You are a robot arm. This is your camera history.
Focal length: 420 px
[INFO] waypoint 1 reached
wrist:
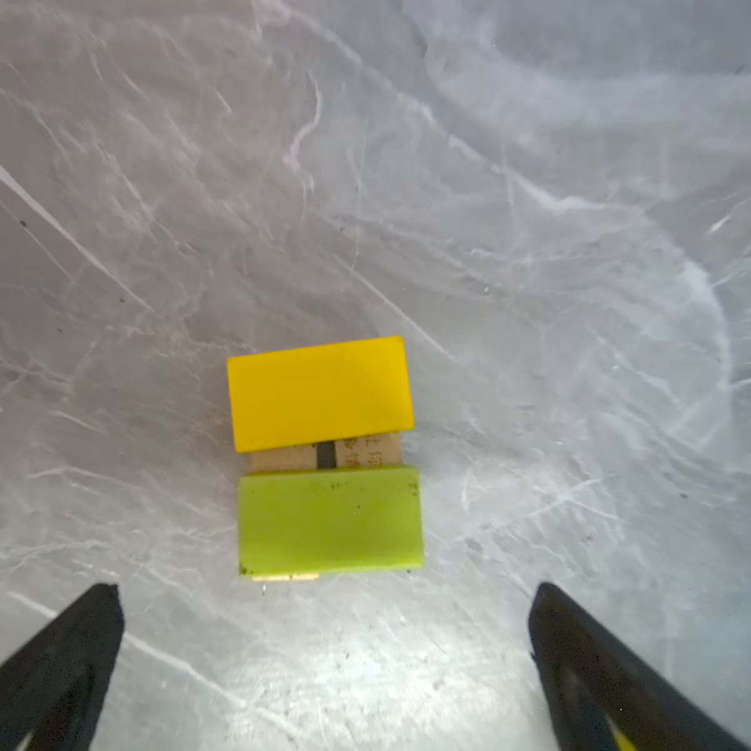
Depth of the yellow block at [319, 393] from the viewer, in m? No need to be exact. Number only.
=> 0.14
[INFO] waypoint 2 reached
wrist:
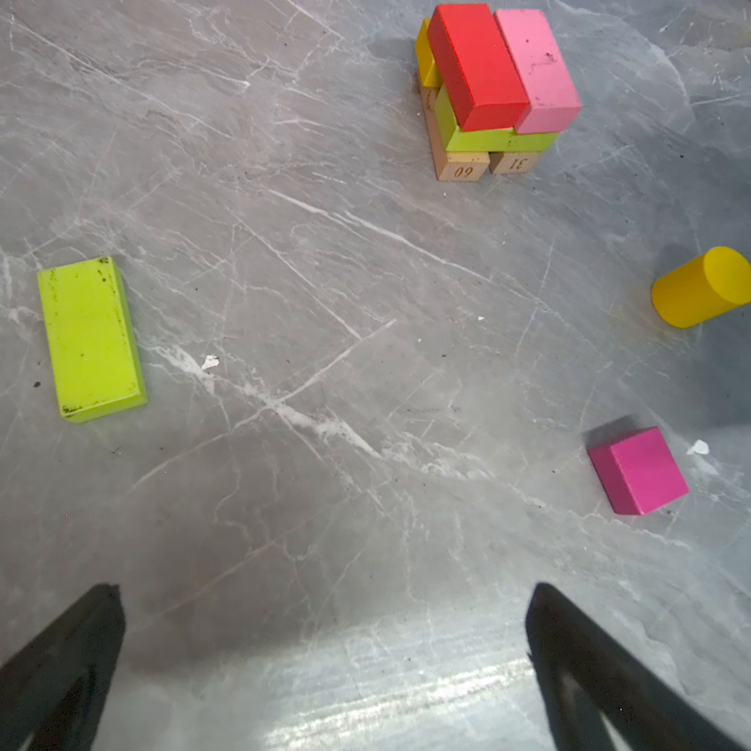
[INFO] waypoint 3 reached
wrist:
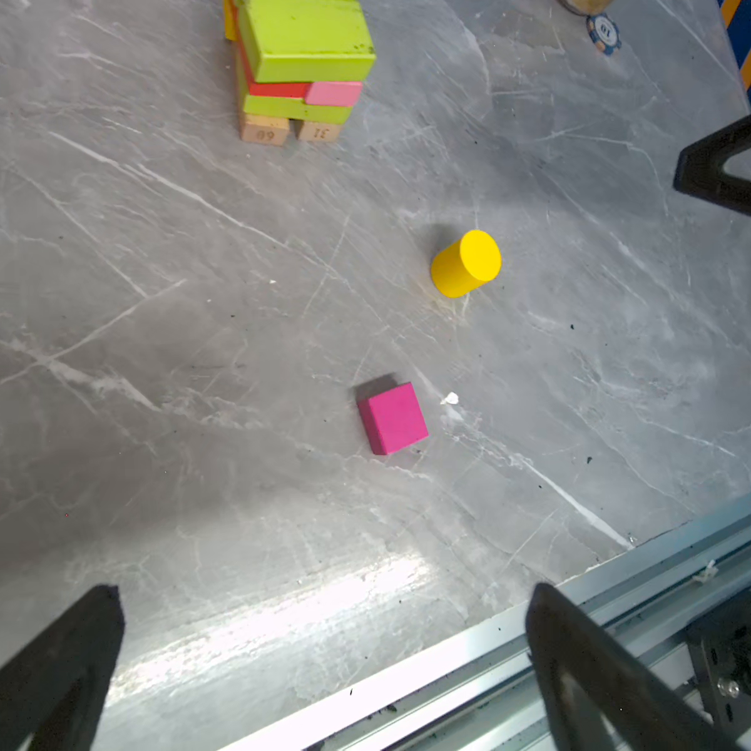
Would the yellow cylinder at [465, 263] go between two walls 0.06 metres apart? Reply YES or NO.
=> YES.
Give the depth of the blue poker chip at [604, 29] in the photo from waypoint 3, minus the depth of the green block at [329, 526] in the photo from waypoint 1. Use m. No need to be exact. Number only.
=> 0.24
